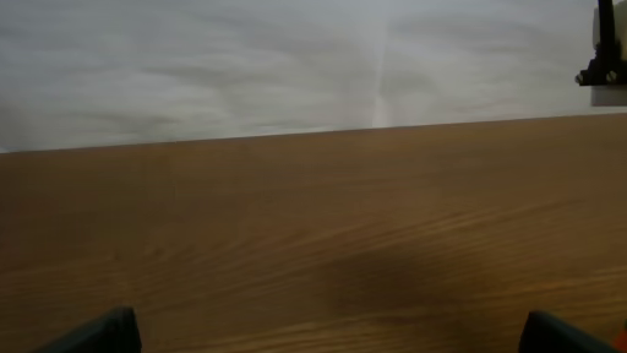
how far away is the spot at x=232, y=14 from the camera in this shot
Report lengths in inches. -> 21.8
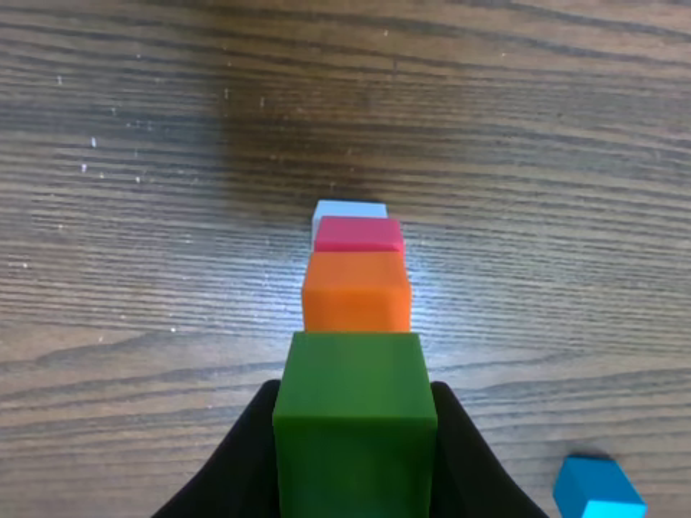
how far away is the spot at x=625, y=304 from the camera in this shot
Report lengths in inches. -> 7.6
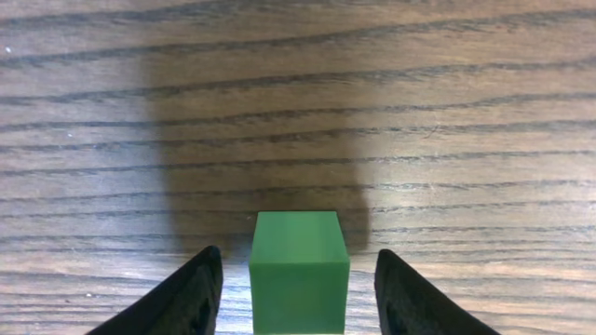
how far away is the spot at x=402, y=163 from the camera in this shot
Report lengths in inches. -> 3.8
